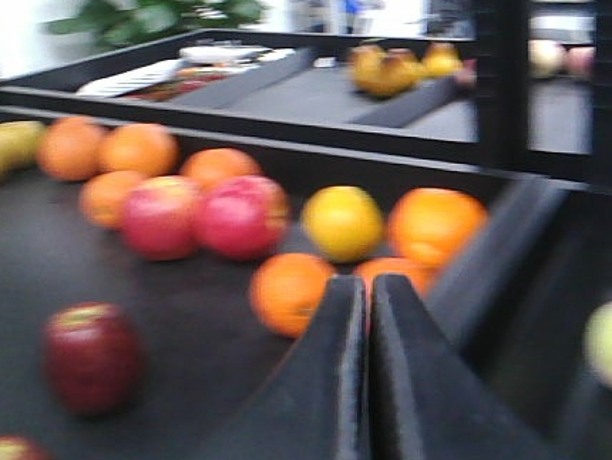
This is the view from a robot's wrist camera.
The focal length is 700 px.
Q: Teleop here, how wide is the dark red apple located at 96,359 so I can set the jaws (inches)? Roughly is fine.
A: 3 inches.
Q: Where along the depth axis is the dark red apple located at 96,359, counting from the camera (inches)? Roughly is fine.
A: 20 inches.
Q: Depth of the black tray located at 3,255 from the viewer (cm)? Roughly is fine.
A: 83 centimeters.
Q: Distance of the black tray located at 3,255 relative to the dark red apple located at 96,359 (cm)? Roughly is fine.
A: 38 centimeters.
